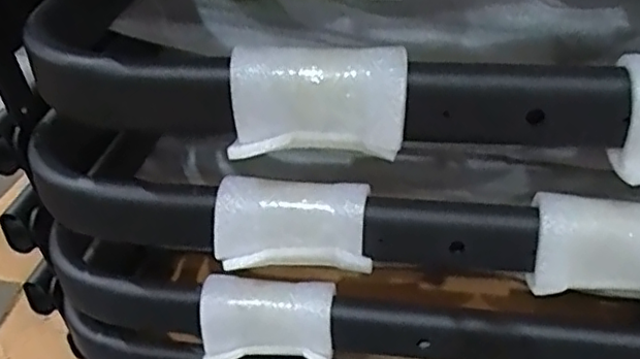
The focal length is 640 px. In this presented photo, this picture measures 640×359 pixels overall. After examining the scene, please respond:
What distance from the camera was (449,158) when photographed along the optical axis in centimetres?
58.4

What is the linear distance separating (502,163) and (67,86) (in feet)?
1.24

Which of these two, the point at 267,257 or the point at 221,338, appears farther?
the point at 221,338

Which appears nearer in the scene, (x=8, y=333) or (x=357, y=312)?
(x=357, y=312)

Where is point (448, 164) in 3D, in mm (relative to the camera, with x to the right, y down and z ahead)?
(118, -14, 587)

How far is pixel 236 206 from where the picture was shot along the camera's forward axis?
339 mm

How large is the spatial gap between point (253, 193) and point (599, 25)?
0.27 meters

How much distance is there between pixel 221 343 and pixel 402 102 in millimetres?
207

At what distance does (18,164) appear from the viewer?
0.43 m

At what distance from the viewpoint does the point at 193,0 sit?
52.8 centimetres

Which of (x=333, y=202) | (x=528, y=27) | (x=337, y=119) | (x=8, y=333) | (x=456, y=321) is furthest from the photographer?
(x=8, y=333)

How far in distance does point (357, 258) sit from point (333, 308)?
2.45 inches

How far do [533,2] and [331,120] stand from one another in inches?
9.26

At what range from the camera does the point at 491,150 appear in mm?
572

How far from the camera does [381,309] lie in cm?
38.8

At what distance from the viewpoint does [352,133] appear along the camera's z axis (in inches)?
11.63

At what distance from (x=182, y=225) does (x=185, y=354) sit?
14.9 centimetres

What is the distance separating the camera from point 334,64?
0.29 metres

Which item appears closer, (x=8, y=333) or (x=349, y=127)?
(x=349, y=127)

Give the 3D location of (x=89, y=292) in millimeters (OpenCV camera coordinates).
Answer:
(-158, 77, 437)

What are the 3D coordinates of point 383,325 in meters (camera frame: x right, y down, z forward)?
(0.039, 0.090, 0.393)

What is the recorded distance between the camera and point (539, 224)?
1.062 ft

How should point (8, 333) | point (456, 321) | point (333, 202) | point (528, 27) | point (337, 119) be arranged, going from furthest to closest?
point (8, 333), point (528, 27), point (456, 321), point (333, 202), point (337, 119)
